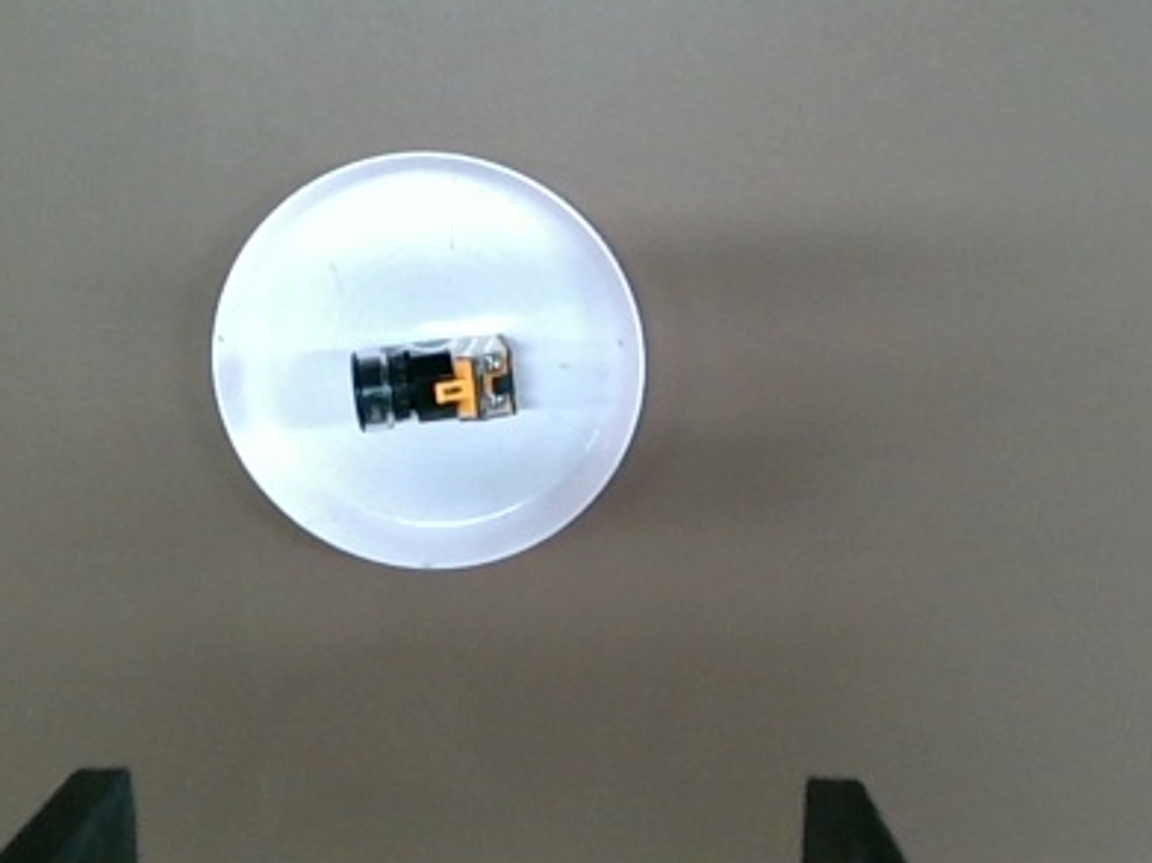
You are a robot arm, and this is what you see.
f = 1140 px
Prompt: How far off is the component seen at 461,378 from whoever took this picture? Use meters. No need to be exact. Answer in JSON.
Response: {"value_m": 0.48}

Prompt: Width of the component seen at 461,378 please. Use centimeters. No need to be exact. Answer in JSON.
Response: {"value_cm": 3}

